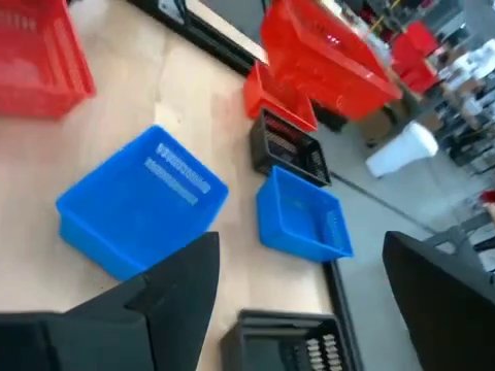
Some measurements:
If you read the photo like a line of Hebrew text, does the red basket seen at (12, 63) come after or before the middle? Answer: After
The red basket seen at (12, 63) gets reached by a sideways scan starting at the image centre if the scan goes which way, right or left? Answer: Left
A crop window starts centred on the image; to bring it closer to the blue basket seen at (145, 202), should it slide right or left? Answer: Left
